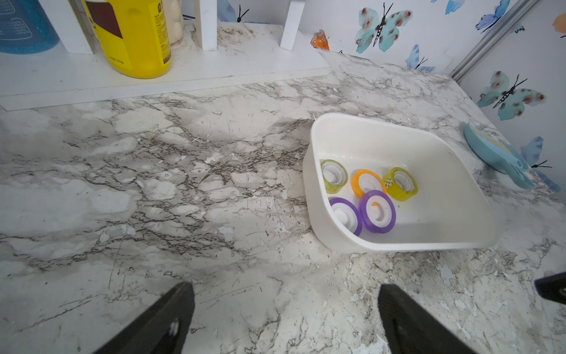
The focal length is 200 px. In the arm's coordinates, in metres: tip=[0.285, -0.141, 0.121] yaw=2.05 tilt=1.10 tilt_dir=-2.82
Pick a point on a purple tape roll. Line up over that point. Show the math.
Purple tape roll: pixel (380, 226)
Going straight down, the gripper lands at: (250, 309)
Error right in the picture ≈ 0.157 m
Error up in the picture ≈ 0.087 m
Picture right, in the arm's axes = (cos(yaw), sin(yaw)) = (cos(2.05), sin(2.05)) = (-0.461, 0.887)
Picture up, in the arm's axes = (-sin(yaw), cos(yaw)) = (-0.887, -0.461)
Move = error right · picture right + error up · picture up = 0.157 · (-0.461, 0.887) + 0.087 · (-0.887, -0.461) = (-0.150, 0.099) m
New position = tip + move = (0.285, -0.141) + (-0.150, 0.099) = (0.135, -0.042) m
Length of the move = √((-0.150)² + 0.099²) = 0.180 m
Already lined up (within 0.02 m)? 0.180 ≥ 0.02, so no
